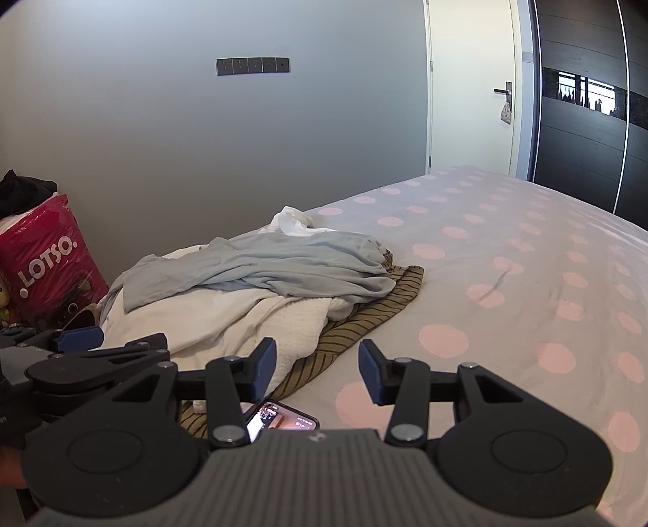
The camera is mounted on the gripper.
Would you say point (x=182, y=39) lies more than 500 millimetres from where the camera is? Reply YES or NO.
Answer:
YES
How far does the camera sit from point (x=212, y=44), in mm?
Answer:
Approximately 1110 millimetres.
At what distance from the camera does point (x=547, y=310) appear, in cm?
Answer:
It's 44.1 centimetres away.
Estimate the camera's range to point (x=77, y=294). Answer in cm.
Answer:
Its depth is about 89.6 centimetres.
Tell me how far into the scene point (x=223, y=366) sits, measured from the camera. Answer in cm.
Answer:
It's about 8.9 centimetres away.
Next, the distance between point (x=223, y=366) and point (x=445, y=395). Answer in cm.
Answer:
That's roughly 7.2 centimetres.
